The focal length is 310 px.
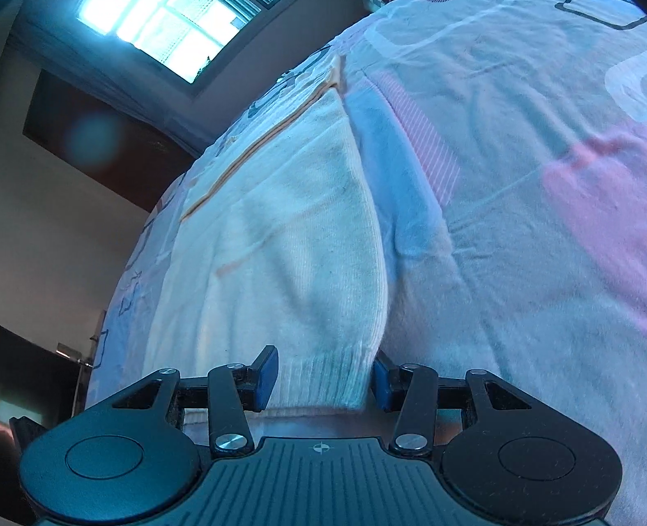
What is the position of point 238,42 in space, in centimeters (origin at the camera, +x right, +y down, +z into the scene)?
(-58.7, -155.0, 167.2)

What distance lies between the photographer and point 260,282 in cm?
25.3

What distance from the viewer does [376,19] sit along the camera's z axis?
1.489 ft

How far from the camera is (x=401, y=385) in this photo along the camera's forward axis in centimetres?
9.2

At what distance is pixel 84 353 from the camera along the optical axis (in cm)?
171.4

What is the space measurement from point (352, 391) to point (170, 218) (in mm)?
696

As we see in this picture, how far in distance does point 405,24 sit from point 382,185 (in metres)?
0.357

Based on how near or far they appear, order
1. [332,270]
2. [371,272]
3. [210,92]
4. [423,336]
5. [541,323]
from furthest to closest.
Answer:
[210,92], [332,270], [371,272], [423,336], [541,323]

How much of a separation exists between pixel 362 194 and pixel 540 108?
145 mm

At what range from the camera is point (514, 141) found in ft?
0.501

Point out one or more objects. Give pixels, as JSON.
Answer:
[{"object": "bright window", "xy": [170, 27]}]

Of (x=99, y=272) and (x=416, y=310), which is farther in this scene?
(x=99, y=272)

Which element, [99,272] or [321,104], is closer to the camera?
[321,104]

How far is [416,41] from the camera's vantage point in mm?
301

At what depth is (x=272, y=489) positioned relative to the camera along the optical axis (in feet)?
0.135

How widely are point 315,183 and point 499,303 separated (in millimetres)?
193

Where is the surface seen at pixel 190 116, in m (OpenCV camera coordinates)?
(-1.024, -1.151, 2.026)

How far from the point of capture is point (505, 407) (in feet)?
0.225
